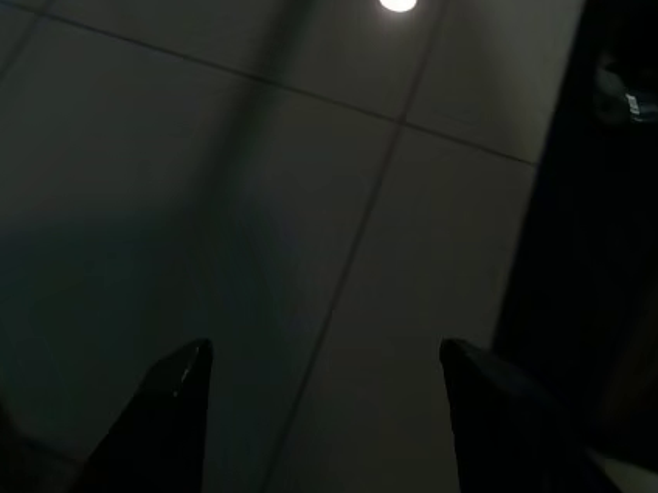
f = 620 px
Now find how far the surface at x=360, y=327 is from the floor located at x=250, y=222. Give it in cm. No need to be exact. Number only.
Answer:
21
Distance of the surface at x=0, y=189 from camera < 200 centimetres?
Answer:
yes
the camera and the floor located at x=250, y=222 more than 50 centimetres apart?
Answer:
yes
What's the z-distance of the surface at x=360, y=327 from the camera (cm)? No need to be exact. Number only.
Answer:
80
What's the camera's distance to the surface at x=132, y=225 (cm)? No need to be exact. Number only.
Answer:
83
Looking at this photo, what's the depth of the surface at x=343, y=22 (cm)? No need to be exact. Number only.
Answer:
98
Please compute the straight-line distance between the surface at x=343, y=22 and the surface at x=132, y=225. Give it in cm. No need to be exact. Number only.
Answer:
46
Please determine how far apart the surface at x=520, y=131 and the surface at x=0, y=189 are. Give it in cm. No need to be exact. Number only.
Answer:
75
